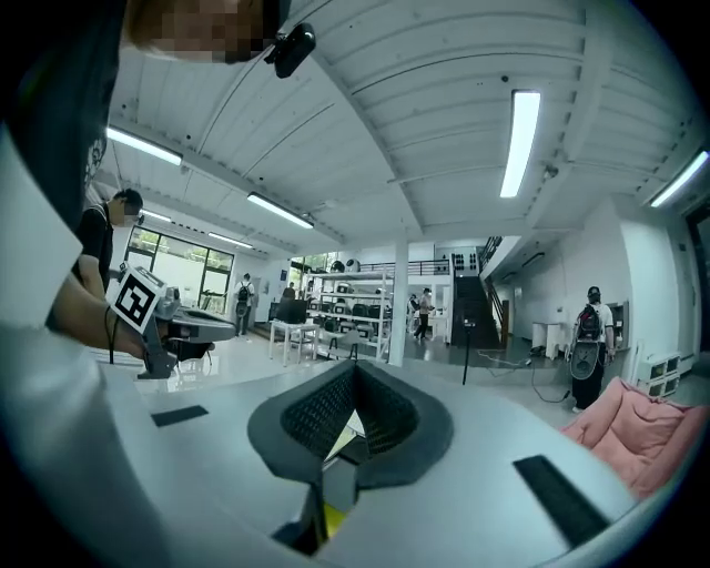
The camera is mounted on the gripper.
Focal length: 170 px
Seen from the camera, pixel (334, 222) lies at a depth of 3.54 m.
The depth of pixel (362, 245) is 3.96 m.
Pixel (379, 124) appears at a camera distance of 1.30 m.
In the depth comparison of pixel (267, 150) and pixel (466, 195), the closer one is pixel (267, 150).
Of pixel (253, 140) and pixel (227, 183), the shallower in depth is pixel (253, 140).
